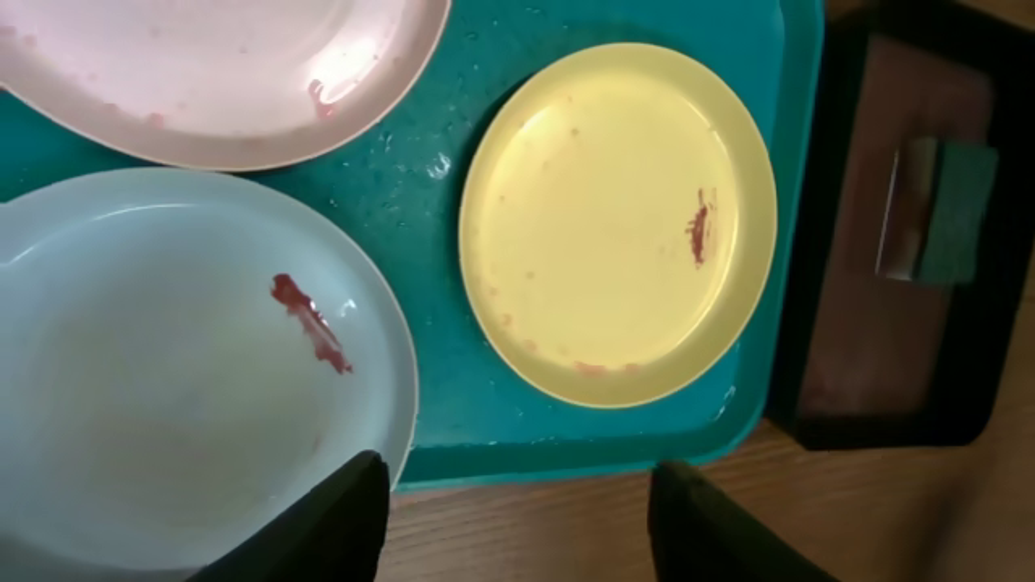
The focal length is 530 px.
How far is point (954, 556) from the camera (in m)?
0.457
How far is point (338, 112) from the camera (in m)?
0.228
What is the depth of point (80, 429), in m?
0.211
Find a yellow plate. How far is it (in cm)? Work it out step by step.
Position in the image: (620, 209)
Opposite edges: (617, 44), (617, 406)
Size in pixels = 406 - 44 = 362 px
True size ≈ 18.8 cm
Depth = focal length · true size / size in pixels = 530 · 18.8 / 362 = 27.5 cm
